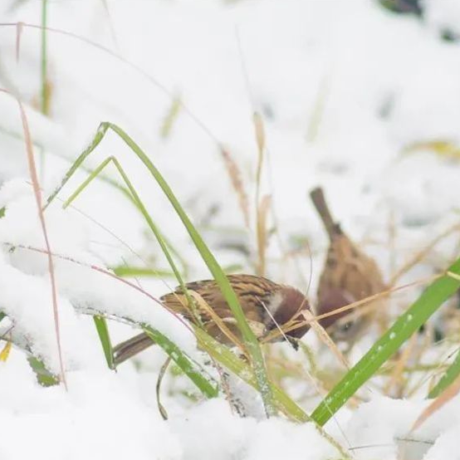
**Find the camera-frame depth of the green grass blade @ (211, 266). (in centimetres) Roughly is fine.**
76 cm from the camera.

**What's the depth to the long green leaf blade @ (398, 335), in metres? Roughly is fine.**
Estimated at 0.76 m.

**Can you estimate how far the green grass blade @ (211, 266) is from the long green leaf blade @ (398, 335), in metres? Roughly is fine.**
It comes to 0.11 m.

